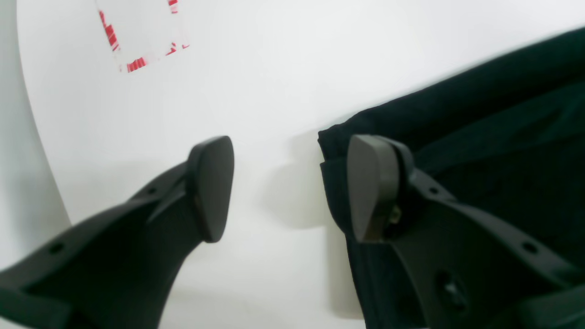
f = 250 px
Question: Is the gap between the camera and the T-shirt at <480, 151> smaller than 13cm?
Answer: No

Question: Could you estimate how far point <445, 181> is from the camera? [centimetres] Roughly is fine. Just the number.
Answer: 18

Question: Is the distance from the camera to point <250, 166> smaller than the distance from the camera to point <159, 200>?
Answer: No

